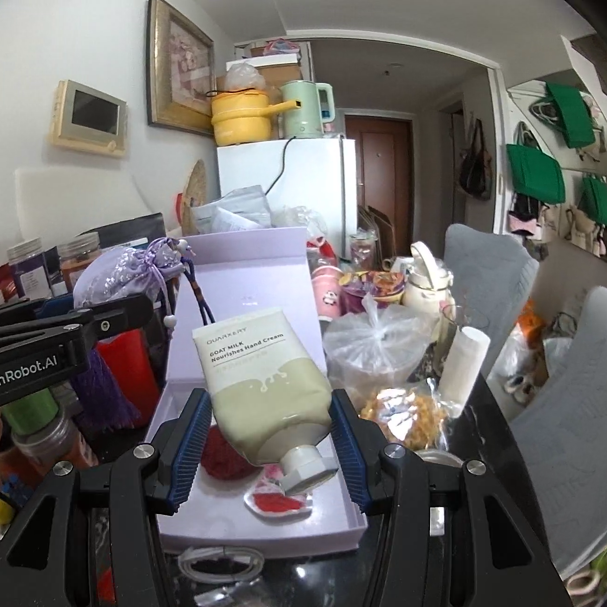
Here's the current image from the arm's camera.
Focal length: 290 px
The physical width of the hand cream tube comes out to 48 mm.
Of the cream kettle at pixel (427,293) and the white fridge, the shallower in depth is the cream kettle.
Of the lilac box and the hand cream tube, the one sitting further away is the lilac box.
